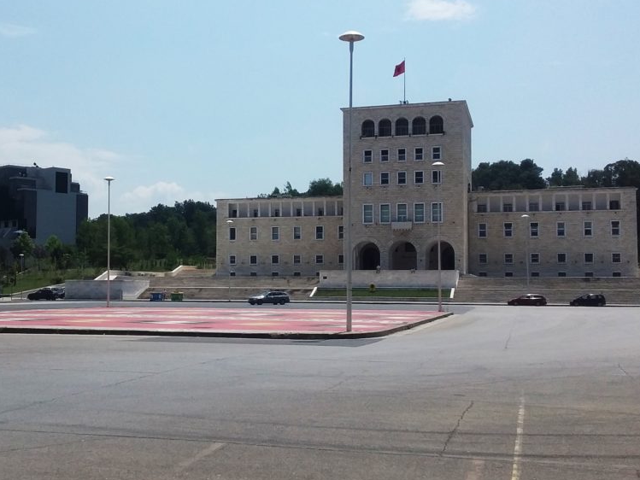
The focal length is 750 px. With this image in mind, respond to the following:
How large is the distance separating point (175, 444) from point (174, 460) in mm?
686

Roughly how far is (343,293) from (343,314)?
36699 millimetres

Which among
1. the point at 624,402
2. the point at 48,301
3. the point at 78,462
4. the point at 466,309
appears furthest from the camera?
the point at 48,301

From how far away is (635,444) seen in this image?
8284 mm

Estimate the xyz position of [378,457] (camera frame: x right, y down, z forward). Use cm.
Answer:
(59, 218, 757)

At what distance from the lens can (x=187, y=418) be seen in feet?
31.0

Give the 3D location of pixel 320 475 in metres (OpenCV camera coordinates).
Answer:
(0.00, 2.15, 6.86)

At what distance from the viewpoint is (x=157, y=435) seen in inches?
334

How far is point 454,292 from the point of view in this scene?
74.2m

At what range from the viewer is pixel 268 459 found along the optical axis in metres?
7.43

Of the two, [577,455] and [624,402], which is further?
[624,402]

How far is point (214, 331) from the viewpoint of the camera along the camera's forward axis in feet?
80.9

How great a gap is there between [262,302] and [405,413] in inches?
2044

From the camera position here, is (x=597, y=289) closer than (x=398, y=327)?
No

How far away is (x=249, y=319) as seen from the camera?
113ft

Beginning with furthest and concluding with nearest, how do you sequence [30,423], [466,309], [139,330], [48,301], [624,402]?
1. [48,301]
2. [466,309]
3. [139,330]
4. [624,402]
5. [30,423]

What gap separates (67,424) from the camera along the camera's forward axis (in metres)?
9.09

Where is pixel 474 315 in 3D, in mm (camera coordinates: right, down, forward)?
(8751, 4299, 43195)

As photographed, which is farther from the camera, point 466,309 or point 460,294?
point 460,294

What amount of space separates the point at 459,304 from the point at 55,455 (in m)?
60.2

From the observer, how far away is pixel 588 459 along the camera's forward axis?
763 centimetres

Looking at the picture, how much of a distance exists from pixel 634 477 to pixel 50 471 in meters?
5.35

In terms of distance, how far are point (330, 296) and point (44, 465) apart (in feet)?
221
